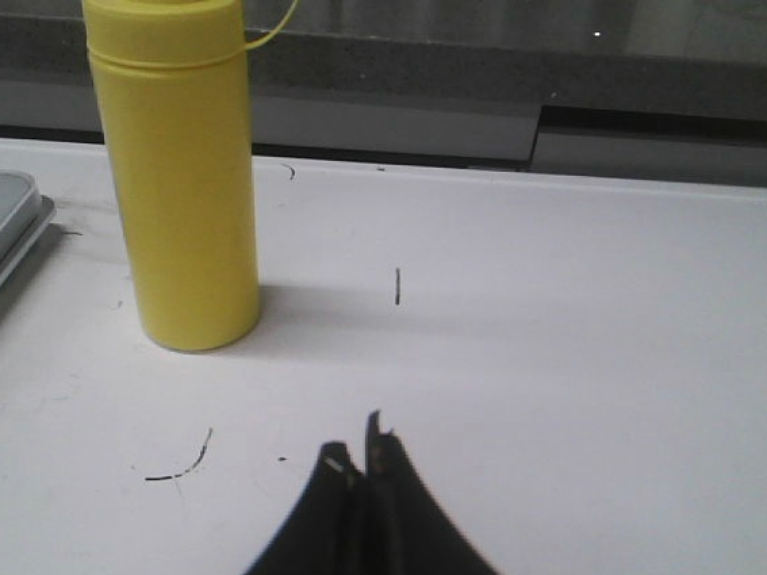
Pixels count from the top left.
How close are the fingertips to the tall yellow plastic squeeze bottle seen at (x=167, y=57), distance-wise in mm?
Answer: 195
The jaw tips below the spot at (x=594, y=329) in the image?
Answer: yes
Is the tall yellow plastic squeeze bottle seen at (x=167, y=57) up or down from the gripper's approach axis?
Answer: up
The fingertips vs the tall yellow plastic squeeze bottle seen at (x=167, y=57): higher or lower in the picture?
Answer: lower
